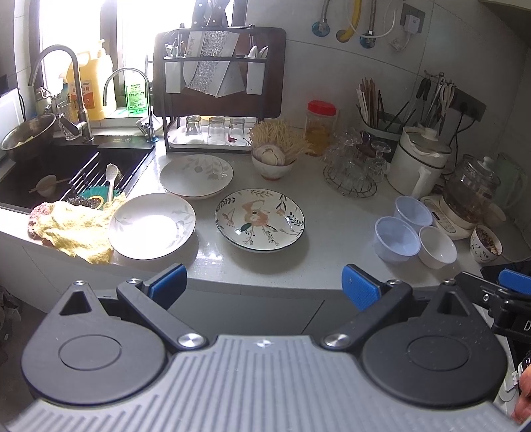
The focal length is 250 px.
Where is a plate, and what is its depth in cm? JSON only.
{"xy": [262, 221], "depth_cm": 54.2}
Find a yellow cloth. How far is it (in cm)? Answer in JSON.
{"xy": [76, 230], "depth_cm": 44.5}
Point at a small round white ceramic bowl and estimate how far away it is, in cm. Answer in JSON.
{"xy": [410, 209], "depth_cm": 61.5}
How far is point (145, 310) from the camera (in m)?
0.072
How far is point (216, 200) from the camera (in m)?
0.585
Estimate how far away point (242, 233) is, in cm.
51.0
